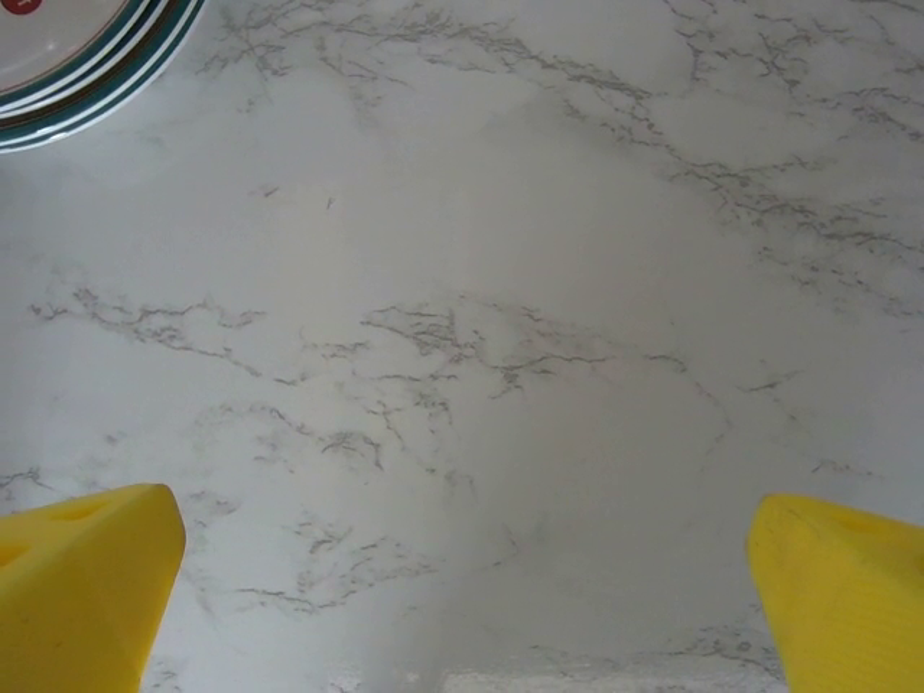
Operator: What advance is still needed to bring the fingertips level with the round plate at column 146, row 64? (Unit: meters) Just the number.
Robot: 0.156
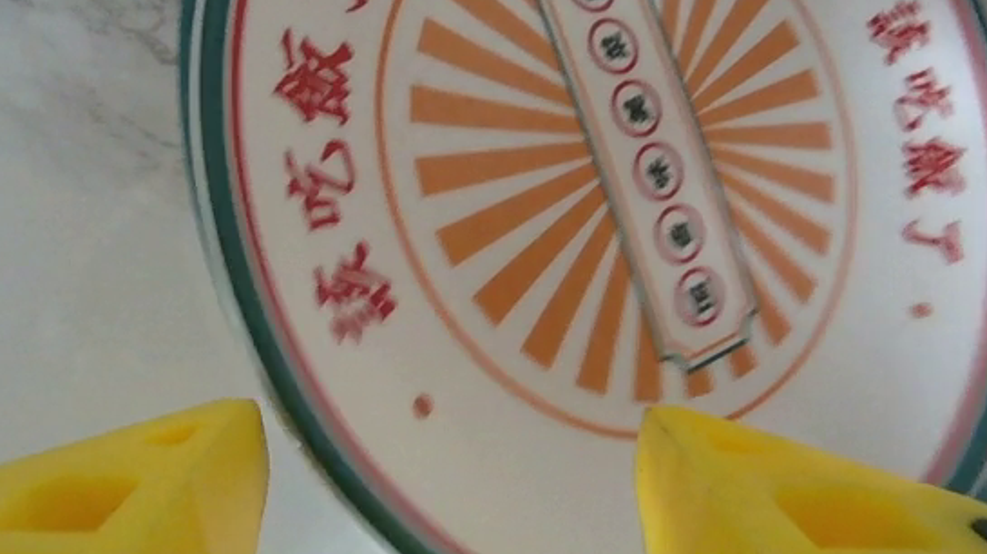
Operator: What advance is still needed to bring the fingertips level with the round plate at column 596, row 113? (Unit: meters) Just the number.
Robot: 0.066
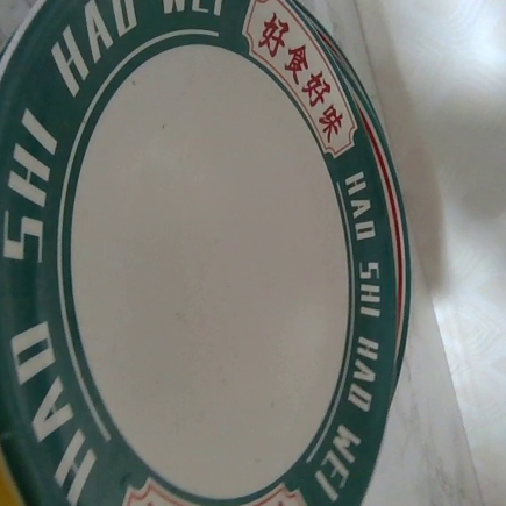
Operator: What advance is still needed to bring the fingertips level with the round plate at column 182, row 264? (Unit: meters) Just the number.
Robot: 0.046
